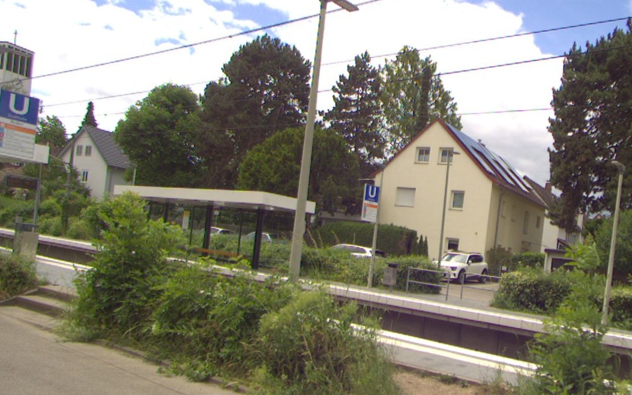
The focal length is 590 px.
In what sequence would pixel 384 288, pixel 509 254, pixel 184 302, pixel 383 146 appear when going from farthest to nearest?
pixel 383 146 > pixel 509 254 > pixel 384 288 > pixel 184 302

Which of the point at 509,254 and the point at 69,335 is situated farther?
the point at 509,254

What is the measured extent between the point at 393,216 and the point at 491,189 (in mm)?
7118

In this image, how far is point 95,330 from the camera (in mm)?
7757

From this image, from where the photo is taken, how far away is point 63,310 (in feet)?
27.9

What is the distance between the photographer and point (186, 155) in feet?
174

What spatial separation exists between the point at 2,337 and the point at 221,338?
280 centimetres

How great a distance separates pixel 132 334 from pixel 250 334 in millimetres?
2118

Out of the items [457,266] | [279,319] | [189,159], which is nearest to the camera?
[279,319]

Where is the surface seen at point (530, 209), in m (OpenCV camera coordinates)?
(15.87, 0.75, 42.20)

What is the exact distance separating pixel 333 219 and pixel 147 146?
60.3ft

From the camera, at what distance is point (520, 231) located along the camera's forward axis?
133 ft

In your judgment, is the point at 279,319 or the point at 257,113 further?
the point at 257,113

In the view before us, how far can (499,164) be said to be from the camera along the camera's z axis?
144 ft

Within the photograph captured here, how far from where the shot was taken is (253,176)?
40.4m

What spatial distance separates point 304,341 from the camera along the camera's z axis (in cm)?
588

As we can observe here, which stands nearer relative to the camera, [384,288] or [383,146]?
[384,288]

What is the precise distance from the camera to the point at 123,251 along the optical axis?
311 inches

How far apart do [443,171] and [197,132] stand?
20444 millimetres

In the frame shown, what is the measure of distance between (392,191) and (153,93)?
26.8 meters

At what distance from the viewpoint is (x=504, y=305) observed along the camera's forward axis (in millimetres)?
16960

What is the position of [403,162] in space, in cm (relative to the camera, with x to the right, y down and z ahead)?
(592, -228, 3978)

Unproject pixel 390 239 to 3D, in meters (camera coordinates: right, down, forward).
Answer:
(4.22, 2.28, 33.19)
